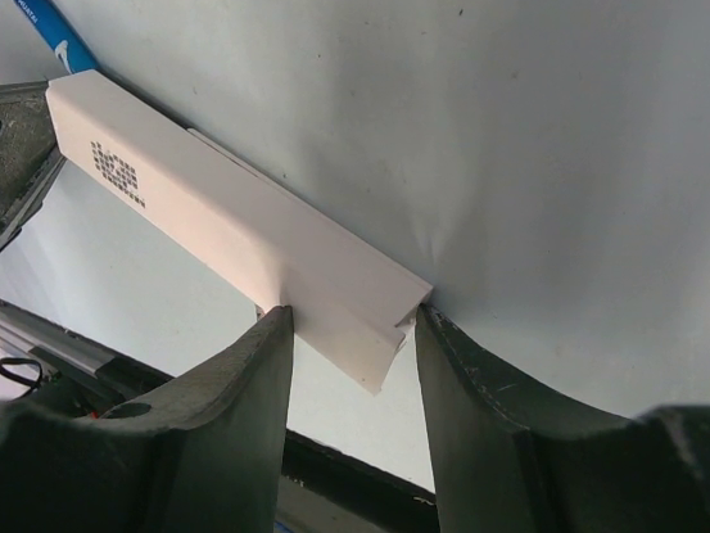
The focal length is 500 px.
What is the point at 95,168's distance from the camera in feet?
0.579

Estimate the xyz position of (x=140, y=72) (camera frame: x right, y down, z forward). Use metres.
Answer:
(-0.074, -0.067, 0.172)

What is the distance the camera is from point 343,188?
0.141 metres

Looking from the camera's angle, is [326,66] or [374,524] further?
[374,524]

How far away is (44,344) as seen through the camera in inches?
19.35

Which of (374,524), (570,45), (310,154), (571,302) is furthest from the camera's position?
(374,524)

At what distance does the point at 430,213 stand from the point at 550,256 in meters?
0.031

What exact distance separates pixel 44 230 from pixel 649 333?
351mm

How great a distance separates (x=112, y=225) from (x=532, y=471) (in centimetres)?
25.1

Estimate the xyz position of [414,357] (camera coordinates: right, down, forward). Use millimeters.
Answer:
(19, 29, 160)

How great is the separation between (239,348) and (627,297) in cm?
8.3

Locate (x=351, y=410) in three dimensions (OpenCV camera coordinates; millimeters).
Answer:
(-2, 58, 203)

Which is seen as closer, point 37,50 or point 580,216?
point 580,216

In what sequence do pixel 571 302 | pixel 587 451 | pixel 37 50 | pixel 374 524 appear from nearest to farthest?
pixel 587 451 < pixel 571 302 < pixel 37 50 < pixel 374 524

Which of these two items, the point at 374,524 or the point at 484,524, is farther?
the point at 374,524

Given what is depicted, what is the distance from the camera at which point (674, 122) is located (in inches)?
3.30

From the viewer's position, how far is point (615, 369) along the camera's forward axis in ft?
0.382

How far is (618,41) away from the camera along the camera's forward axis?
0.271 feet

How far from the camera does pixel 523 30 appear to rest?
0.091 meters

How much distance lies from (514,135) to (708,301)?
0.049 metres

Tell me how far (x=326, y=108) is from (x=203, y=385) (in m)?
0.077

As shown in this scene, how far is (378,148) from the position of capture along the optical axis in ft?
0.413

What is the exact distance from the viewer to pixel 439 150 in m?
0.115
